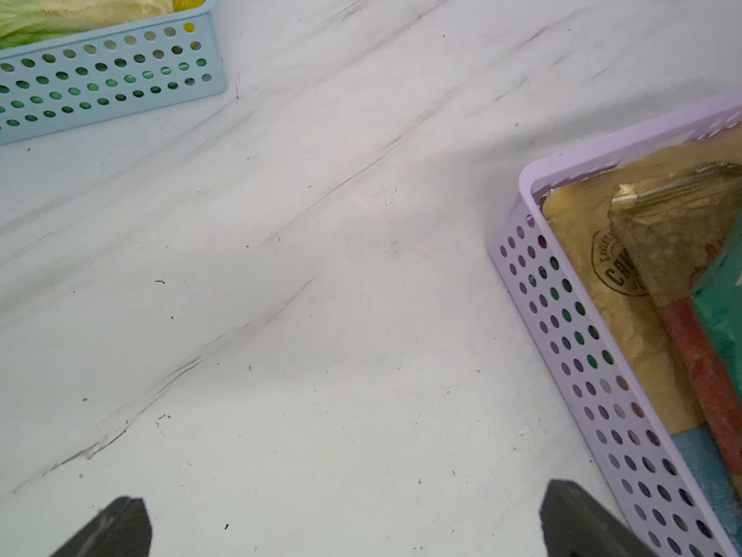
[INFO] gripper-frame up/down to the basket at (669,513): Down 4 inches
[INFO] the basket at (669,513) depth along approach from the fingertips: 3 inches
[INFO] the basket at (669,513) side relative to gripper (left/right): Right
